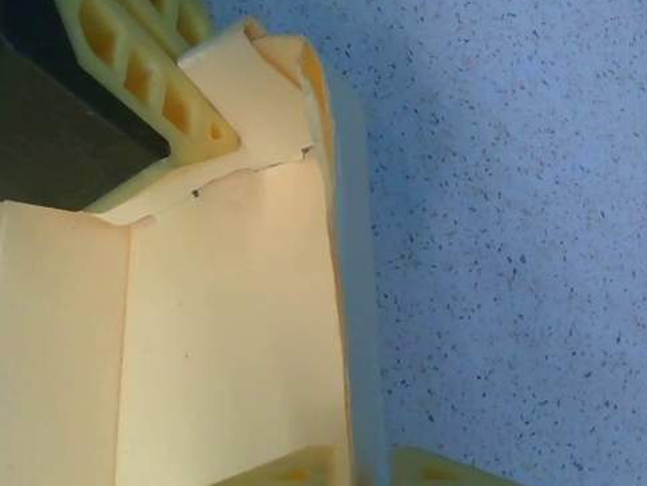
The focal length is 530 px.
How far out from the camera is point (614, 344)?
0.277 metres

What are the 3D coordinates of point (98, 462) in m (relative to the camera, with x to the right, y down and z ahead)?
(-0.072, 0.070, 0.166)

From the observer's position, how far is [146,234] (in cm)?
17.6

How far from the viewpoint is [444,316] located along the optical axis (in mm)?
239

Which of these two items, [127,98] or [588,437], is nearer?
[127,98]

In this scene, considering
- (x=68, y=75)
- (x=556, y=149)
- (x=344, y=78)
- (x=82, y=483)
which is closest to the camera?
(x=68, y=75)

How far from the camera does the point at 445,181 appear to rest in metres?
0.254

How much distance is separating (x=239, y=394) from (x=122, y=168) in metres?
0.067

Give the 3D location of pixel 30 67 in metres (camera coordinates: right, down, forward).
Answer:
(-0.045, -0.027, 0.085)

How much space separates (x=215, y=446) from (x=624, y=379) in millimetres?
238

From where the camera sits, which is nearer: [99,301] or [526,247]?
[99,301]

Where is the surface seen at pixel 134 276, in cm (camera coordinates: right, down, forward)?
(-6.3, 1.1, 17.7)

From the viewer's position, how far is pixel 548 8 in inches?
12.13

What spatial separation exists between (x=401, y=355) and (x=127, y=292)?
0.381 ft

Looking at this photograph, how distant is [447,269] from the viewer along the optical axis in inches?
9.63

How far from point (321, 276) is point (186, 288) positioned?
0.048 metres

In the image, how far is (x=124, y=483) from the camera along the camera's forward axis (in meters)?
0.164

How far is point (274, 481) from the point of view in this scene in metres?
0.075

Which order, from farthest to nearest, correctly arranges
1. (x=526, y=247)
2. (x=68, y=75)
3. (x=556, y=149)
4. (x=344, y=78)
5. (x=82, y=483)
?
(x=556, y=149) > (x=526, y=247) > (x=344, y=78) > (x=82, y=483) > (x=68, y=75)

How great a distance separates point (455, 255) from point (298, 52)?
0.157 m

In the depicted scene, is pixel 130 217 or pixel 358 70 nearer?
pixel 130 217

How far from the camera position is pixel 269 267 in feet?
0.479
